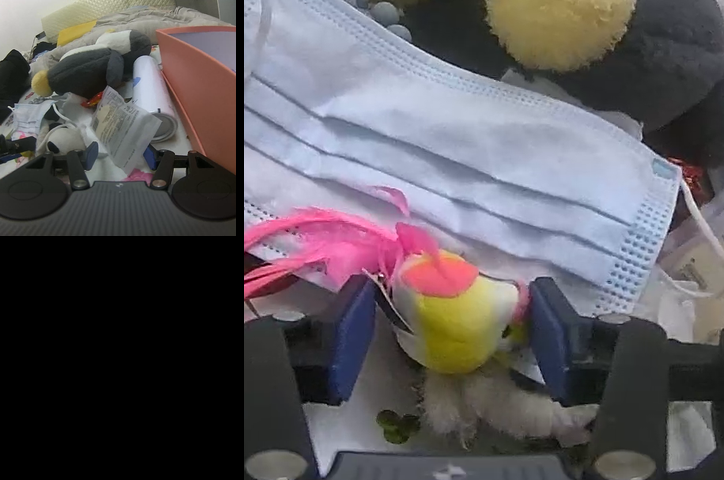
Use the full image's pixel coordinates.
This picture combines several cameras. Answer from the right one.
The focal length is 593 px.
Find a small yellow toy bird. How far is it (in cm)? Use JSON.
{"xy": [454, 325], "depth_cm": 13.8}
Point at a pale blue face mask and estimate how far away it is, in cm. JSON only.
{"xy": [407, 140], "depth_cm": 19.6}
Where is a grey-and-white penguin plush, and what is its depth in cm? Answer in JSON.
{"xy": [581, 29], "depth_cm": 20.2}
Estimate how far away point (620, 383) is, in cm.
8.1
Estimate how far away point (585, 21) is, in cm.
20.0
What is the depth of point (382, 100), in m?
0.203
